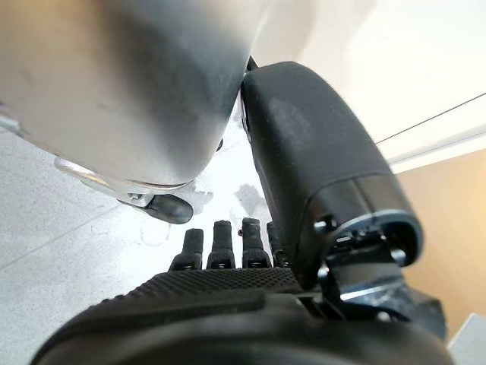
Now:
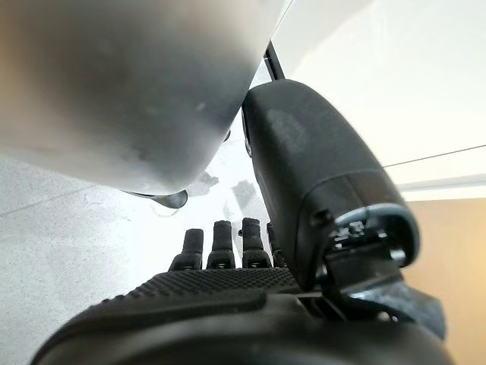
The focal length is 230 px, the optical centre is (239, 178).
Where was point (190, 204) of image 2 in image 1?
[195, 218]
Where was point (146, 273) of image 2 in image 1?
hidden
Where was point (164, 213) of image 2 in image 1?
[173, 230]
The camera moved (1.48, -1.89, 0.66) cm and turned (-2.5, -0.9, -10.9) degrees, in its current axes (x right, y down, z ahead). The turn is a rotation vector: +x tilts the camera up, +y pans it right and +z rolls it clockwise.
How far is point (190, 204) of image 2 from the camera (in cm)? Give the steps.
Same point in image 1: (195, 218)
Lens distortion: small
With the camera's turn undone = (195, 218) rotated by (2.5, 0.9, 10.9) degrees = (193, 199)
Parallax in y = 199 − 204 = -5 px, too small to triangulate
Estimated depth ≈ 72.6 cm
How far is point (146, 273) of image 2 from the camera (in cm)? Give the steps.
Same point in image 1: hidden, so can't triangulate
Estimated depth ≈ 67.4 cm
